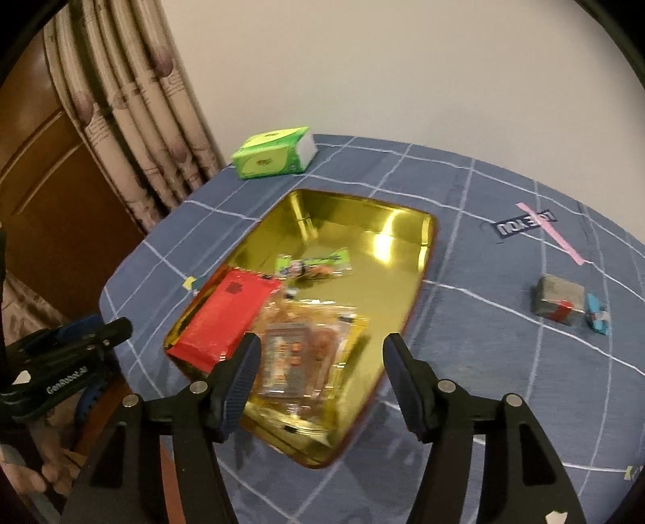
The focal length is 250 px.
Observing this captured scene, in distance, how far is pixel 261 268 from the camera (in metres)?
0.278

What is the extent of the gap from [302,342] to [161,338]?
208 millimetres

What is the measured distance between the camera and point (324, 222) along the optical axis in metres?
0.311

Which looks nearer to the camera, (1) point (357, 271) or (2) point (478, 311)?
(2) point (478, 311)

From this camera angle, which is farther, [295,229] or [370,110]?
[370,110]

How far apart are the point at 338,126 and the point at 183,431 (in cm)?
58.0

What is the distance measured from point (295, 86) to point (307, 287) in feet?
1.622

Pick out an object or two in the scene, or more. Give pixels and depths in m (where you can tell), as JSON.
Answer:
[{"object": "brown sesame snack bar", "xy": [291, 359], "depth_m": 0.144}, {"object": "gold tin", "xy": [415, 282]}, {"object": "orange snack bag", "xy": [323, 343], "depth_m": 0.167}]

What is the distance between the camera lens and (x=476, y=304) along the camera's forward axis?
204mm

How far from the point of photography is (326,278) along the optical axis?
0.846 ft

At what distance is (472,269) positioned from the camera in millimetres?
229

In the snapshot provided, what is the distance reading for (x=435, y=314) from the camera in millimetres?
210

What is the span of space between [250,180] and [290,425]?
42.4 cm

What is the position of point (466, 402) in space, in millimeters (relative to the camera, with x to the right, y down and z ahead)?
(47, 42, 63)

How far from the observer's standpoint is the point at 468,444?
0.148 ft

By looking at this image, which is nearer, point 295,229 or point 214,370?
point 214,370

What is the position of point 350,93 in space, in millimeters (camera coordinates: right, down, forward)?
(58, -367, 408)

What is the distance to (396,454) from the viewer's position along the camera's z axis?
143 mm
